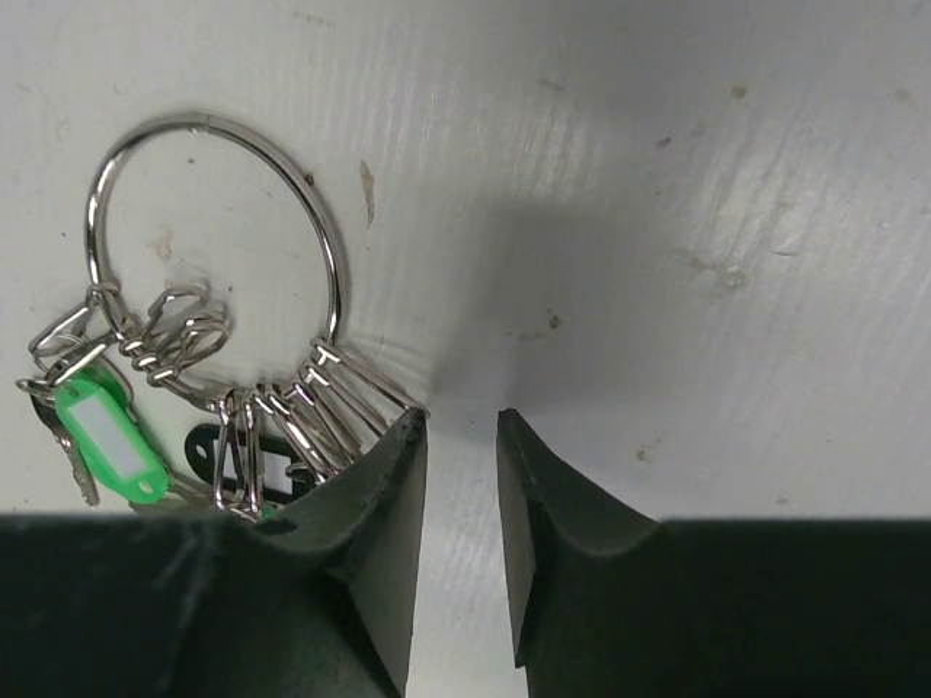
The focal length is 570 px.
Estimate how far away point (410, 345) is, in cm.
15.5
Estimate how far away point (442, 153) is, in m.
0.135
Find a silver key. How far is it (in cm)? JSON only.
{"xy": [82, 476], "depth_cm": 20.7}
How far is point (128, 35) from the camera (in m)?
0.145
